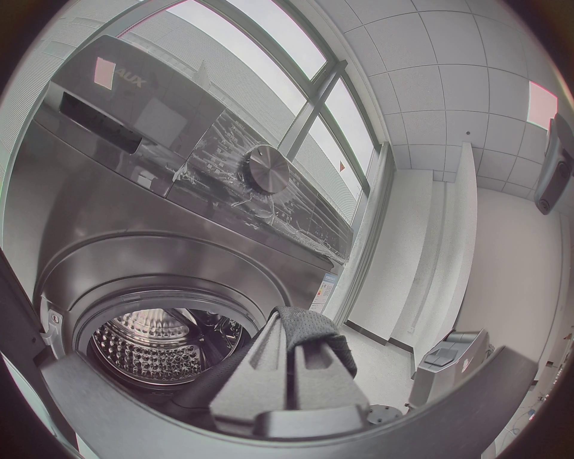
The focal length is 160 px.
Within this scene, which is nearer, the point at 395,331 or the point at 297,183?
the point at 297,183

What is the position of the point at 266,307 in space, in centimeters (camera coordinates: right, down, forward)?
(-3.4, 12.9, 23.9)

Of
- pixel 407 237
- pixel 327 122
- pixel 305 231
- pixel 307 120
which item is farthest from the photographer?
pixel 407 237

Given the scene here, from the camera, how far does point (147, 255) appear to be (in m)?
0.122

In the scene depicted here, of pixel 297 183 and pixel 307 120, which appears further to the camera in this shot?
pixel 307 120

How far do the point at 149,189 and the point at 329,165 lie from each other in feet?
5.278

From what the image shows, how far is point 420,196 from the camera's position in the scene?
2.004 metres

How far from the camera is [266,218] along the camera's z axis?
190mm

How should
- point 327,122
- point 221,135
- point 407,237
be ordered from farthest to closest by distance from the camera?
point 407,237
point 327,122
point 221,135

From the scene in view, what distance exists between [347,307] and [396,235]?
4.305ft

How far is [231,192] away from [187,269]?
10.0 centimetres

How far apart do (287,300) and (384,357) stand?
2.350 metres

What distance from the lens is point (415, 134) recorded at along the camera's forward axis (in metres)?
1.545

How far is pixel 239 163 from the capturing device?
6.08 inches

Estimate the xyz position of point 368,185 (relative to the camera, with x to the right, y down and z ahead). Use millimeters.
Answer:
(1183, -637, 2063)

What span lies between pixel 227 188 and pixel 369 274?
2.496 meters

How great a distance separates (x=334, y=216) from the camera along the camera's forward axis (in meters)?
0.303

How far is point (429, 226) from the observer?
1875mm

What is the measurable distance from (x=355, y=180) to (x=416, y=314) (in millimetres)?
2132

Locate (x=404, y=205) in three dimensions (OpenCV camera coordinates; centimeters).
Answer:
(191.2, -38.9, 214.3)

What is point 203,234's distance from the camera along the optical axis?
0.151 m

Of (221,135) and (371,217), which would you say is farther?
(371,217)

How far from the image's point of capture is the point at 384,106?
142.5 cm
